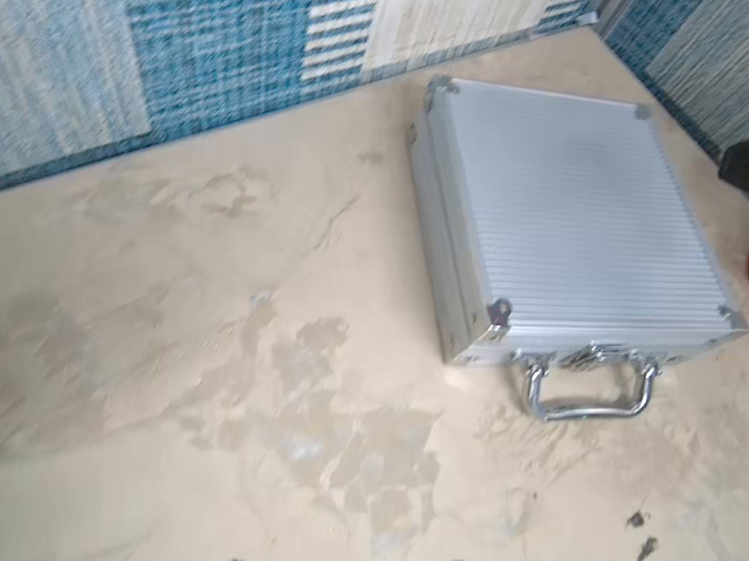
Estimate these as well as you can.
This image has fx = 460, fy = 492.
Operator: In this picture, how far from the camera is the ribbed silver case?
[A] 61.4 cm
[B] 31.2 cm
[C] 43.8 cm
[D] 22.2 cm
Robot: B
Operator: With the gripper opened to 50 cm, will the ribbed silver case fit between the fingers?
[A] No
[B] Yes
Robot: B
